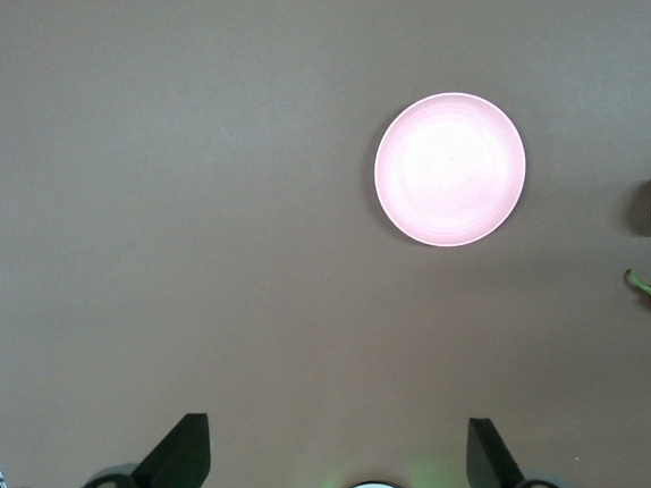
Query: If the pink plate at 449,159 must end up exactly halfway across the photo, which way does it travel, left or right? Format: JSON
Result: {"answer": "left"}
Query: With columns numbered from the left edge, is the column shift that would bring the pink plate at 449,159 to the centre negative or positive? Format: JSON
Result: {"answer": "negative"}
